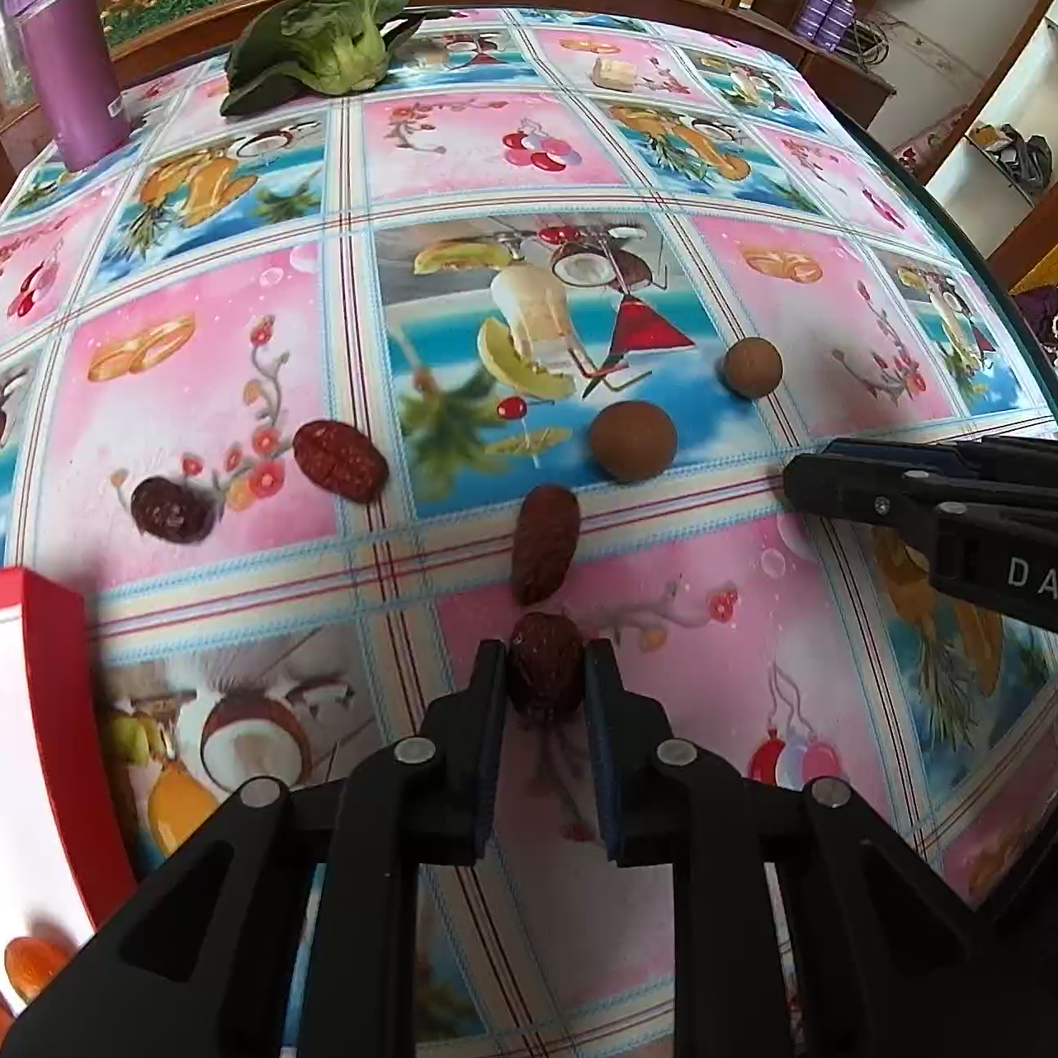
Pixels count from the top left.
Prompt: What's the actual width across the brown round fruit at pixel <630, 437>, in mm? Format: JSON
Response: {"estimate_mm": 24}

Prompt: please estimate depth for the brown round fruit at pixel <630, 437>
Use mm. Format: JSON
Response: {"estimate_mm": 134}

